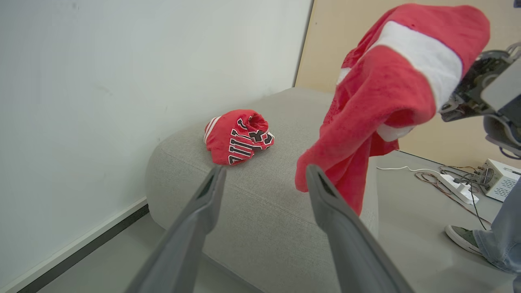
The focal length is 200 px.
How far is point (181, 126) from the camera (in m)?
0.708
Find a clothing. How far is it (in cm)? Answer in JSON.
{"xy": [237, 135], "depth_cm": 40.1}
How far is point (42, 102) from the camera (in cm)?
35.4
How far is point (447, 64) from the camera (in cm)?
12.5
